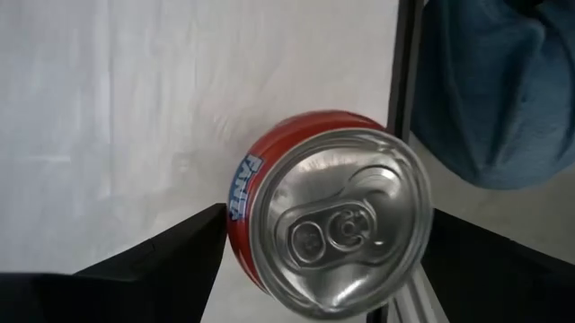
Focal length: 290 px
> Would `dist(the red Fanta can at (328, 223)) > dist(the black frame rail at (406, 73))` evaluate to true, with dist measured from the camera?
no
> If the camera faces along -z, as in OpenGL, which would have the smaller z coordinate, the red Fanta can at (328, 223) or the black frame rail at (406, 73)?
the black frame rail
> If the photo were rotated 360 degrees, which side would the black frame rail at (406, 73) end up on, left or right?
right
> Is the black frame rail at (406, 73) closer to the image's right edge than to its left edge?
yes
